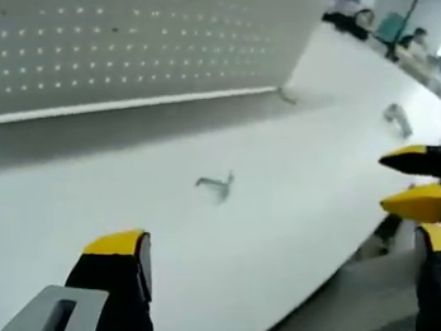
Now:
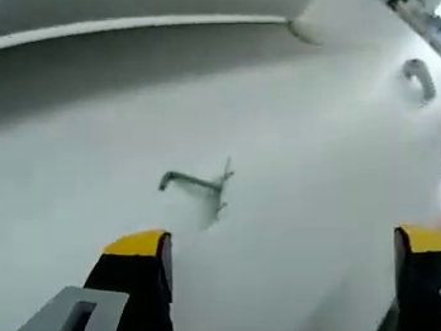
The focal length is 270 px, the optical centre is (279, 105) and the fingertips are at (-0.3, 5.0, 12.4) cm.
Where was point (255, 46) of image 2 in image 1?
[248, 110]
